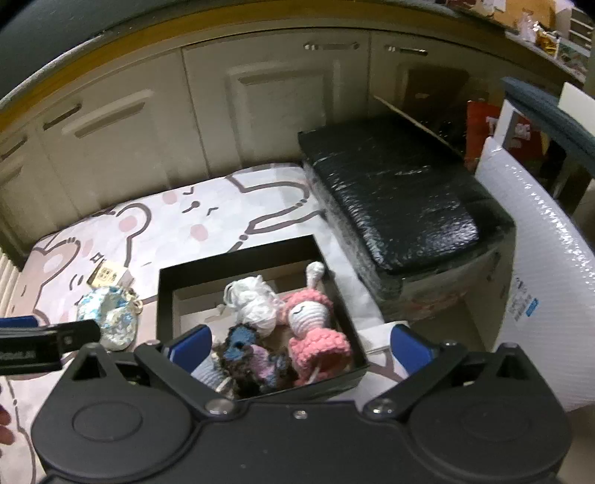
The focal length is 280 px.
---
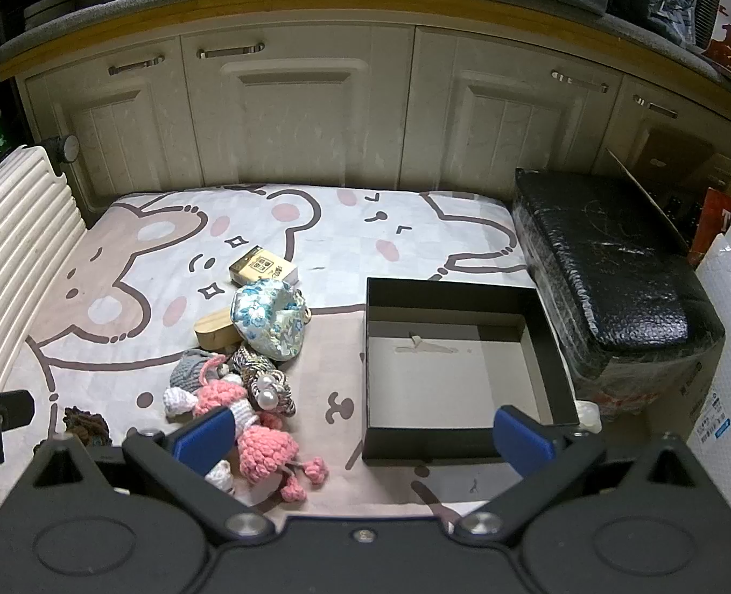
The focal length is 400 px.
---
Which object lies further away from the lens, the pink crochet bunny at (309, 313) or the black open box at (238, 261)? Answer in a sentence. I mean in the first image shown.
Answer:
It would be the black open box.
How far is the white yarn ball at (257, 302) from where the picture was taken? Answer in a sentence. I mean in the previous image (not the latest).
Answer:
It's roughly 30.2 cm from the lens.
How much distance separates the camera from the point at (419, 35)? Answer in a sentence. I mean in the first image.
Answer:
It's 40.2 cm away.
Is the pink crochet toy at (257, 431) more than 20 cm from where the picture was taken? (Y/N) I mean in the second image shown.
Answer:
Y.
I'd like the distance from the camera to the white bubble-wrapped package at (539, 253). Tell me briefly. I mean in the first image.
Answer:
Roughly 28.7 cm from the viewpoint.
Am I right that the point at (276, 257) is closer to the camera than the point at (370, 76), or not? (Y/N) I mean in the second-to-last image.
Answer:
Y.
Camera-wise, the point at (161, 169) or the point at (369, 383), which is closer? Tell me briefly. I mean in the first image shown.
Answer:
Should be the point at (369, 383).
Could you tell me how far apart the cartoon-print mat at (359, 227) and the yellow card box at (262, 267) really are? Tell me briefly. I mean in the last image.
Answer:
Looks like 17.3 cm.
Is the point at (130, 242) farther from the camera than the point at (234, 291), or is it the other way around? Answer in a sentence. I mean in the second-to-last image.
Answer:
The point at (130, 242) is further away.
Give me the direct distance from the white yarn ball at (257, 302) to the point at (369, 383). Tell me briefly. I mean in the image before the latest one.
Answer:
Best guess: 15.9 cm.
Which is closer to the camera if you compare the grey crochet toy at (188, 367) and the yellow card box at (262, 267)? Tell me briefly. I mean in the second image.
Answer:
The grey crochet toy.
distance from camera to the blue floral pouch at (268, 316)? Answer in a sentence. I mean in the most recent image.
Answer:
I'd say 40.3 cm.
